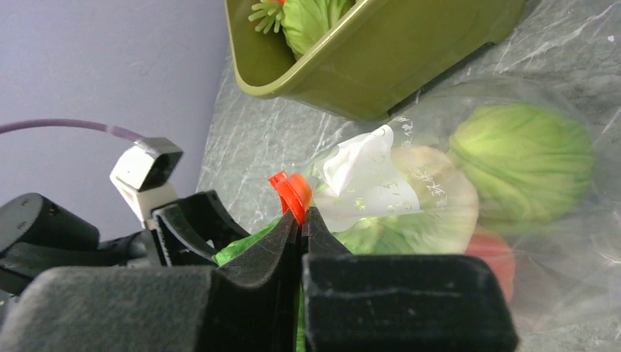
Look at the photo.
The camera is separated from the spot at pixel x=349, y=127 by 430 mm.
The distance from the camera to the spot at pixel x=529, y=27 is 297 mm.
The spot at pixel x=307, y=56 is at a depth of 247 mm.
As the crow flies, the spot at pixel x=586, y=98 to the spot at pixel x=529, y=27 is 88 mm.
Straight-line distance, the spot at pixel x=210, y=102 to the spot at pixel x=121, y=92: 182 mm.
The spot at pixel x=210, y=102 appears at a camera distance of 735 mm.
From where the picture was taken, the spot at pixel x=121, y=92 is about 611 mm away.
From the viewpoint of this photo, the spot at pixel x=586, y=98 is 258 mm away.
